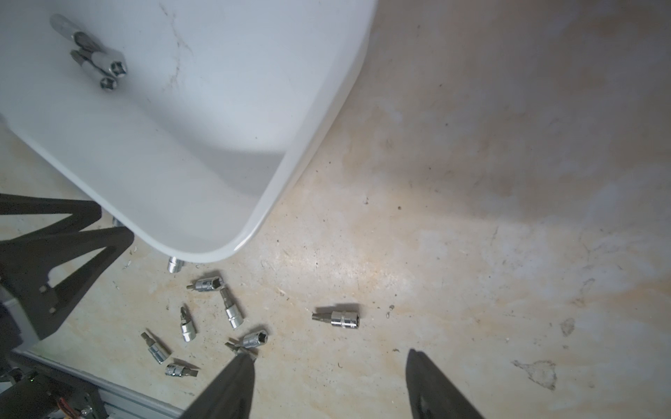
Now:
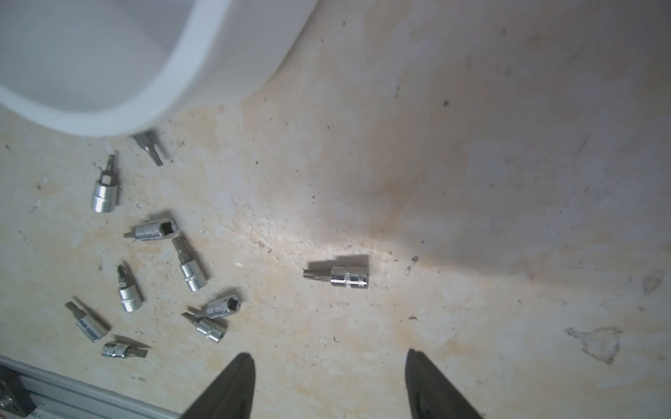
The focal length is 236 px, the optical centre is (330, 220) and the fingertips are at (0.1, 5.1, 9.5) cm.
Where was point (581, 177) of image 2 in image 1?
[498, 254]
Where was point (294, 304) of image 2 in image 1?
[306, 338]
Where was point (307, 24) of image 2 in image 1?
[308, 164]
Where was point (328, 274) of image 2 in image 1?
[329, 317]
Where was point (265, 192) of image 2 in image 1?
[284, 259]
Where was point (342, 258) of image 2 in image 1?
[340, 305]
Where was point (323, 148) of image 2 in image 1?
[321, 233]
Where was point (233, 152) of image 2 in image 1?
[262, 234]
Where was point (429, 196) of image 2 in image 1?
[396, 264]
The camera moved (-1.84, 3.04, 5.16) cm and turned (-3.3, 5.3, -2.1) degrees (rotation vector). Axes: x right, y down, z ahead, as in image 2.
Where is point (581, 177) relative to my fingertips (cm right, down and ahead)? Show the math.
In image 1: (498, 254)
Lens distortion: small
Without the rotation = (498, 254) rotated by (3.3, -5.3, 2.1) degrees = (465, 244)
Shift in x = 465 - 581 = -116 px
Pixels from centre = 465 - 330 = 135 px
Depth = (focal length * move right - pixels from centre * move ahead) / shift = (236 * (-1.84) - 135 * 5.16) / (-116) = (-434.24 - 696.6) / (-116) = -1130.84 / (-116) = 9.7 cm
Right of the camera = (x - centre x) * depth / focal length = (581 - 330) * 9.7 / 236 = 10.3 cm
Down from the camera = (y - centre y) * depth / focal length = (177 - 220) * 9.7 / 236 = -1.8 cm
Offset = (right, down, depth) - fingertips = (10.3, -1.8, 9.7) - (0.1, 5.1, 9.5) = (10.2, -6.9, 0.2) cm
Between the fingers? no
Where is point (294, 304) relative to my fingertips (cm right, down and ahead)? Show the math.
In image 1: (306, 338)
Lens distortion: small, but non-square pixels can throw off triangulation
Depth by eye: about 15.3 cm
Right of the camera: about -2.4 cm
Down from the camera: about 5.1 cm
Offset = (right, down, depth) - fingertips = (-2.4, 5.1, 15.3) - (0.1, 5.1, 9.5) = (-2.5, 0.0, 5.8) cm
Between the fingers? no
